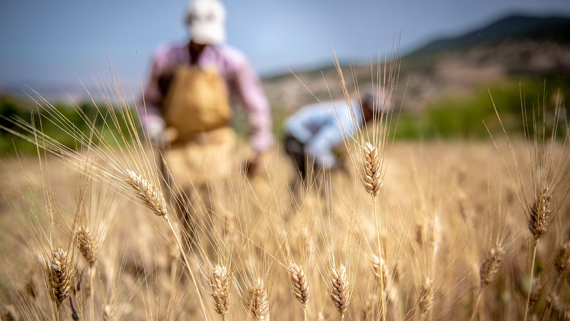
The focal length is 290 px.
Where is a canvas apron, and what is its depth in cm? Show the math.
Position in the image: (198, 127)
Opposite edges: (196, 66), (201, 184)
Size in the image = sqrt((201 - 196)^2 + (184 - 66)^2) = 118 px
Actual size: about 58.7 cm
Depth = focal length * actual size / size in the image = 290 * 58.7 / 118 = 144.3 cm
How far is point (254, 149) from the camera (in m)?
1.621
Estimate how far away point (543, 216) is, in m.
0.793
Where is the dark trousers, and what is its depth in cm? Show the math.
Position in the image: (297, 154)
Opposite edges: (288, 133), (305, 180)
Size in the image = sqrt((305 - 288)^2 + (180 - 133)^2) = 50 px
Actual size: about 42.9 cm
Depth = focal length * actual size / size in the image = 290 * 42.9 / 50 = 248.8 cm
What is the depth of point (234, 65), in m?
1.523
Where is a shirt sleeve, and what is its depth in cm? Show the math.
Position in the image: (254, 107)
Opposite edges: (244, 59), (264, 150)
Size in the image = sqrt((264 - 244)^2 + (150 - 59)^2) = 93 px
Actual size: about 51.0 cm
Depth = focal length * actual size / size in the image = 290 * 51.0 / 93 = 159.0 cm
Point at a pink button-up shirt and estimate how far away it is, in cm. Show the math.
Position in the image: (227, 71)
Opposite edges: (153, 68), (268, 104)
Size in the image = sqrt((268 - 153)^2 + (104 - 68)^2) = 121 px
Actual size: about 62.6 cm
Depth = focal length * actual size / size in the image = 290 * 62.6 / 121 = 150.0 cm
